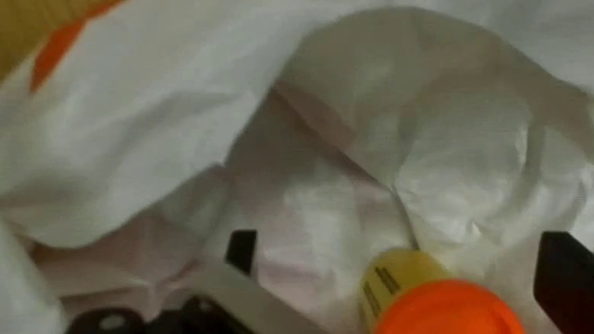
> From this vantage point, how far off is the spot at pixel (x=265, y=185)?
around 211 mm
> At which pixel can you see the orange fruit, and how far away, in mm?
I can't find the orange fruit in this picture.
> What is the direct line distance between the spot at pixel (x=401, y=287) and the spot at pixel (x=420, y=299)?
around 10 mm
